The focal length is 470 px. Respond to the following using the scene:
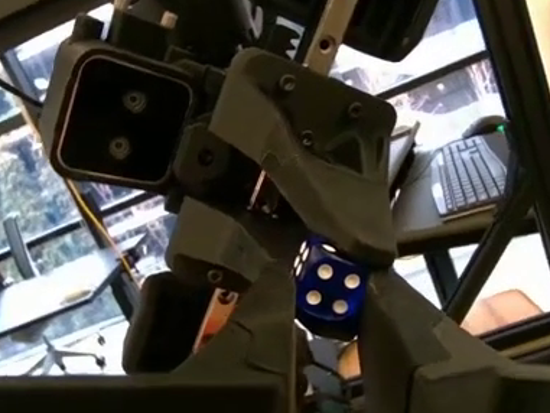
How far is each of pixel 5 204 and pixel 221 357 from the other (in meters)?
3.698

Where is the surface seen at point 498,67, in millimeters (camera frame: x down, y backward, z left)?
(-144, -482, -231)

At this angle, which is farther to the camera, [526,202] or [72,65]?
[526,202]

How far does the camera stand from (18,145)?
10.305ft

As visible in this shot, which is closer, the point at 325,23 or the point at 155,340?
the point at 325,23

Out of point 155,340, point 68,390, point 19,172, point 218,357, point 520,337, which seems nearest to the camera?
point 68,390

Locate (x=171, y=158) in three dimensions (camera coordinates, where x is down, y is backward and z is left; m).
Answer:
(-0.020, -0.190, 0.043)

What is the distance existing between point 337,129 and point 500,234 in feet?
1.416

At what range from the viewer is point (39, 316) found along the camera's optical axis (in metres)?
2.207

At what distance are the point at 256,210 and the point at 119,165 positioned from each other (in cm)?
5.8

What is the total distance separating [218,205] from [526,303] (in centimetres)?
68.8

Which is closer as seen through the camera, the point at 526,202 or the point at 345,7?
the point at 345,7

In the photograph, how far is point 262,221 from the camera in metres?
0.190

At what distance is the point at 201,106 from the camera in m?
0.187

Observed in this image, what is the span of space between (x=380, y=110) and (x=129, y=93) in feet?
0.321

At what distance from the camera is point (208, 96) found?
18.7 cm

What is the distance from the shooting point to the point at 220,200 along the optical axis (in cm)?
19.1

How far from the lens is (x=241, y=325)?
0.235 ft

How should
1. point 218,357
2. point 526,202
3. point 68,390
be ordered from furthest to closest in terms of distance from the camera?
point 526,202
point 218,357
point 68,390

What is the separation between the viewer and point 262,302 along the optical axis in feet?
0.266

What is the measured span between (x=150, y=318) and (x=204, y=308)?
2.3 centimetres

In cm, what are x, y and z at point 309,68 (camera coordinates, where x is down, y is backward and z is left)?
(-5.2, -17.4, -1.3)

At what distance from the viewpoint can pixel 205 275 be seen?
0.625 feet
